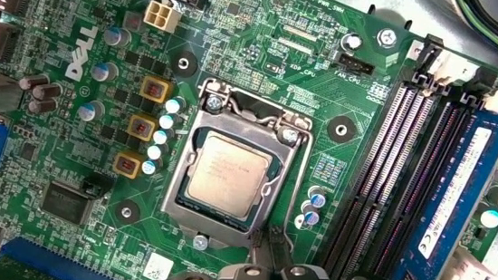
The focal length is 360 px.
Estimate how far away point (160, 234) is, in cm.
16.8
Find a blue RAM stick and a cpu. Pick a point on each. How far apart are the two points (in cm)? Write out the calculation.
Blue RAM stick: pixel (456, 193), depth ≈ 13.3 cm
Cpu: pixel (227, 172), depth ≈ 15.7 cm
Offset in the image plane ≈ 8.8 cm
Depth offset = 15.7 - 13.3 = 2.4 cm
Distance = √(offset in the image plane² + depth offset²) = √(8.8² + 2.4²) = 9.1 cm
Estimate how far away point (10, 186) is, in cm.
17.2
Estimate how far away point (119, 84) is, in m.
0.164
